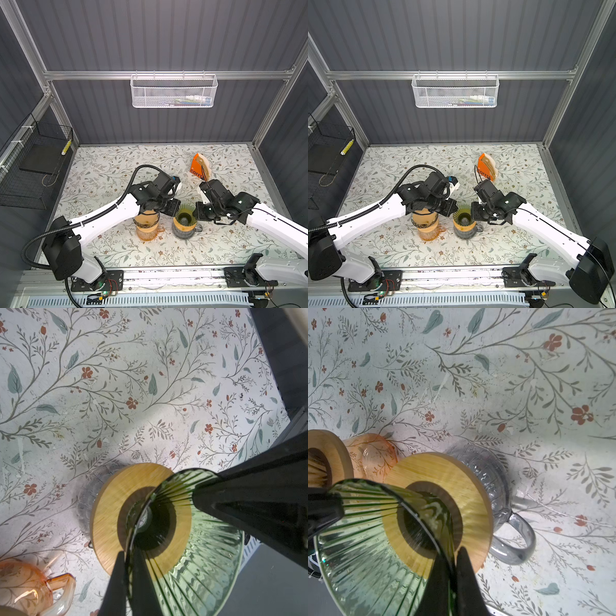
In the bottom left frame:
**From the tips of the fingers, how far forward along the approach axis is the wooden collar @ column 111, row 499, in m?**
0.052 metres

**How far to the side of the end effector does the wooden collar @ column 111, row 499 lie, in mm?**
12 millimetres to the left

